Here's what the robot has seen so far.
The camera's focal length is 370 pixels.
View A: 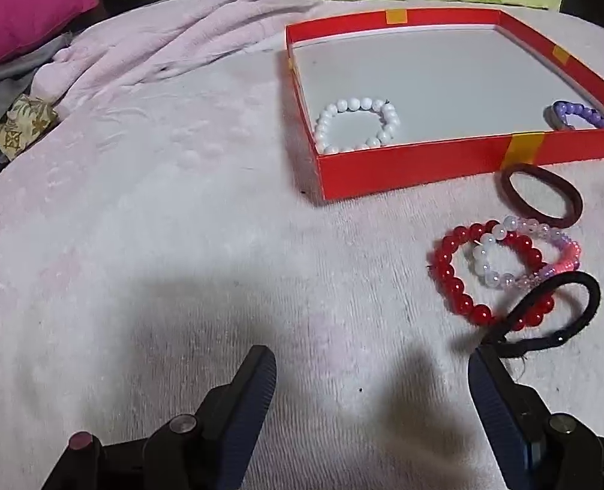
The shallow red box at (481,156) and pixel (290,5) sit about 0.44 m from each other.
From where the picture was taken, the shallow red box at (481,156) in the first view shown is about 0.19 m away.
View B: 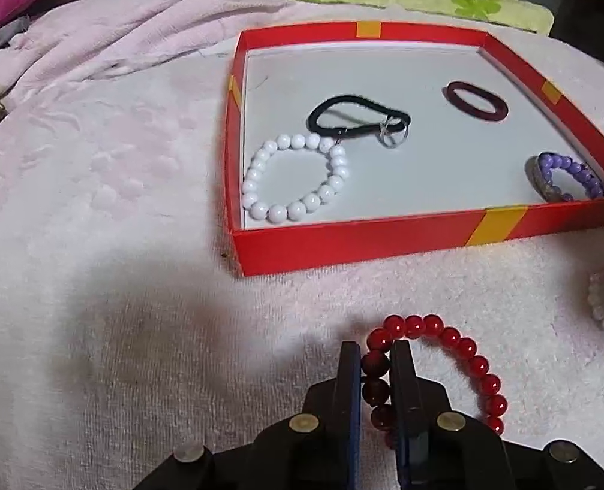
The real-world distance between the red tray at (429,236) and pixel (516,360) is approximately 0.07 m.
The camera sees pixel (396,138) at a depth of 0.23 m.
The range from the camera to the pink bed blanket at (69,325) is 0.16 m.
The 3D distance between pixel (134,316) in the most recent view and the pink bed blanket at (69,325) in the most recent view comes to 0.04 m.
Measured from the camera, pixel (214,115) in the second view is 0.27 m away.
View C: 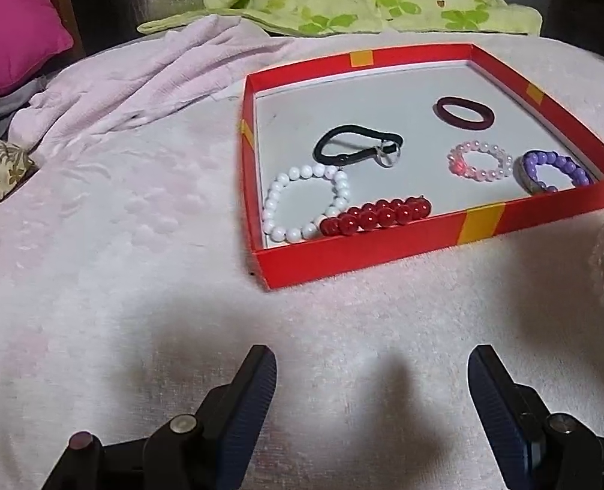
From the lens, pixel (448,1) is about 0.61 m away.
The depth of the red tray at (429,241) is 0.20 m.
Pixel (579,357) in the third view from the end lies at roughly 0.12 m from the camera.
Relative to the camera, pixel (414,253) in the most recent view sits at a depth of 0.20 m.
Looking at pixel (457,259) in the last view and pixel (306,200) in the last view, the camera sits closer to pixel (457,259) in the last view.
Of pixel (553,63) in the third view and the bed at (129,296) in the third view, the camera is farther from pixel (553,63) in the third view.
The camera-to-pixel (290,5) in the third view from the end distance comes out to 0.47 m.
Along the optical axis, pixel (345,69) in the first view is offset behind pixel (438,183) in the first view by 0.11 m.
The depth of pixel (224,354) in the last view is 0.18 m.
